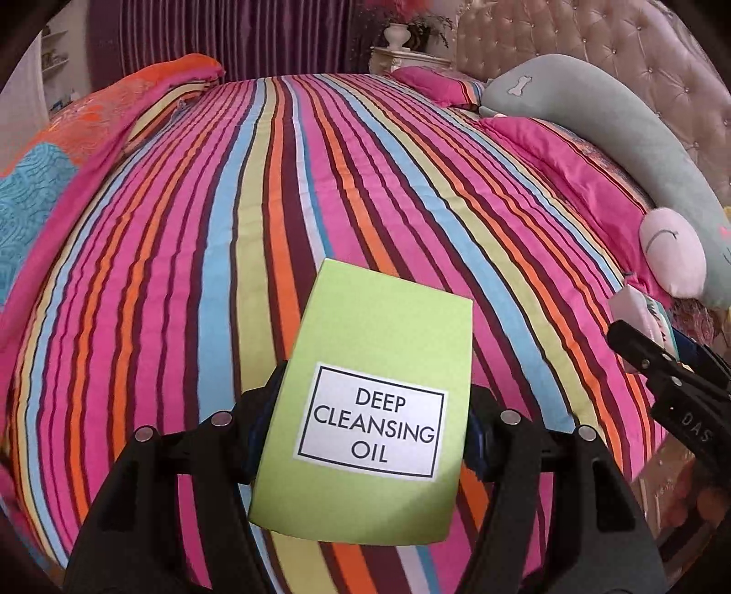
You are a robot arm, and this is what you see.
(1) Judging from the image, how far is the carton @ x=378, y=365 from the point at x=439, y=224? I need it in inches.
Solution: 10.9 in.
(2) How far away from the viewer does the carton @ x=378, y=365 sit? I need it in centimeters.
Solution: 8.6 cm.
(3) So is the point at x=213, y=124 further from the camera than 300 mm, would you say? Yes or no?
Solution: Yes.
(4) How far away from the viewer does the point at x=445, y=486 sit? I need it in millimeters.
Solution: 67 mm.
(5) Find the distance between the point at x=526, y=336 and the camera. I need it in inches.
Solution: 9.5 in.
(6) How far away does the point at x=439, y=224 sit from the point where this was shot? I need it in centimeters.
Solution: 32.6 cm.
